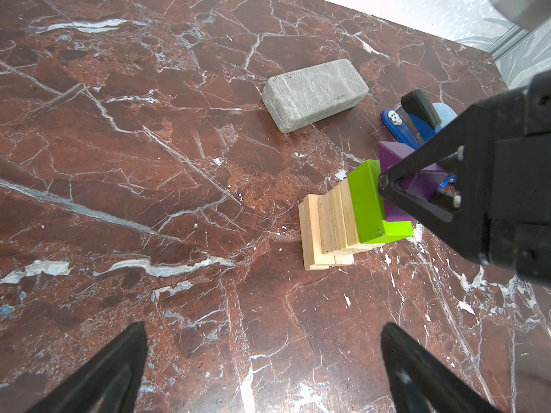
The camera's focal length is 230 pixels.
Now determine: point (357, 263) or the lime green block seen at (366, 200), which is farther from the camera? point (357, 263)
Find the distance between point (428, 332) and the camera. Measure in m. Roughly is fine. 0.30 metres
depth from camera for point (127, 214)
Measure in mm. 228 millimetres
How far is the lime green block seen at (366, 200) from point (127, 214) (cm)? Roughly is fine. 23 centimetres
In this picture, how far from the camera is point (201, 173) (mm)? 268 millimetres
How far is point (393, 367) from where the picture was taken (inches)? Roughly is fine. 3 inches
